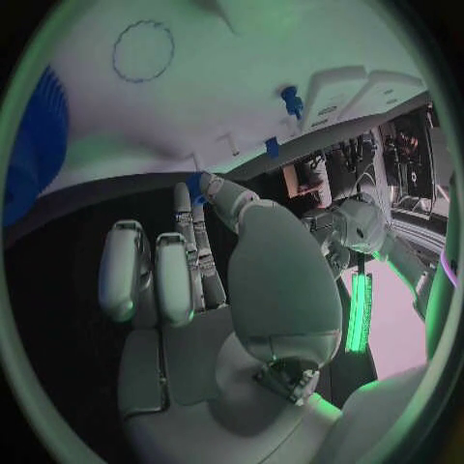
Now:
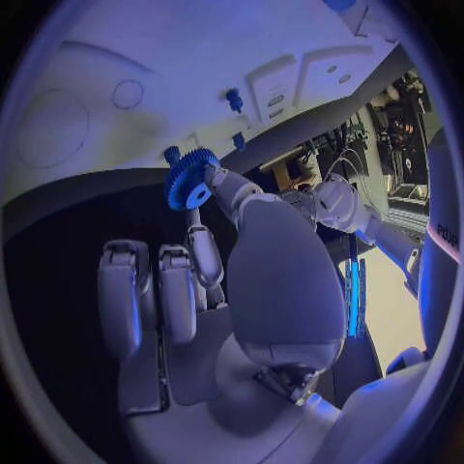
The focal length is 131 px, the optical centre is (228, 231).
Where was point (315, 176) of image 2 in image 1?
[322, 182]
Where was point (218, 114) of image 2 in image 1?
[267, 114]
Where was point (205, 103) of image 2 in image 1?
[260, 95]
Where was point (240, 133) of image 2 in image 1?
[274, 138]
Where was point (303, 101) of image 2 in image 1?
[348, 113]
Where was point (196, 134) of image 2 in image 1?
[231, 135]
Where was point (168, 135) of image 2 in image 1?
[198, 132]
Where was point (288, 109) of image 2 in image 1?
[332, 119]
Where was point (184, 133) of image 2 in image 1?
[217, 132]
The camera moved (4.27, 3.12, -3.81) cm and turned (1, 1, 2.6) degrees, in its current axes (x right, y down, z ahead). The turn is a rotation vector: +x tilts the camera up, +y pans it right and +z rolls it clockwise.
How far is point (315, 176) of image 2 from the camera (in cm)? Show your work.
In image 1: (322, 182)
Lens distortion: too large to triangulate
Depth by eye ≈ 141.9 cm
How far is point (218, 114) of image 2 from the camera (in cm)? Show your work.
In image 1: (267, 114)
Lens distortion: too large to triangulate
Depth by eye ≈ 14.1 cm
